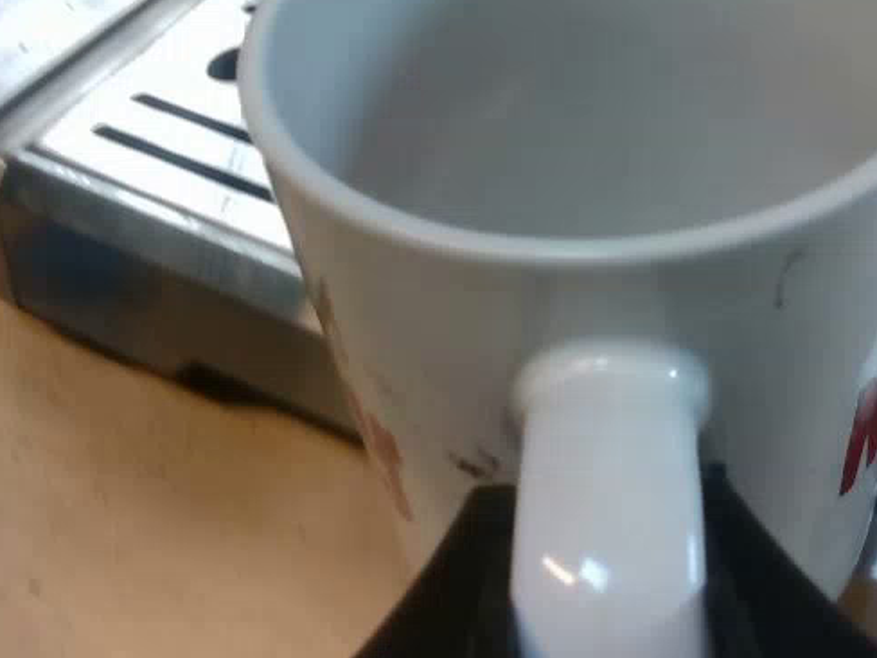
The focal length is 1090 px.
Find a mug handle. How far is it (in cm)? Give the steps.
Pixel: (610, 511)
Endpoints: (517, 530), (704, 533)
Size in pixels = sqrt((704 - 517)**2 + (533 - 530)**2) = 187 px
Real size ~ 1.6 cm
Distance = focal length * real size / size in pixels = 1090 * 1.6 / 187 = 9.3 cm
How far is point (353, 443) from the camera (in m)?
0.301
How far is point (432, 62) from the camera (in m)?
0.158
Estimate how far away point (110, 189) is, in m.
0.294
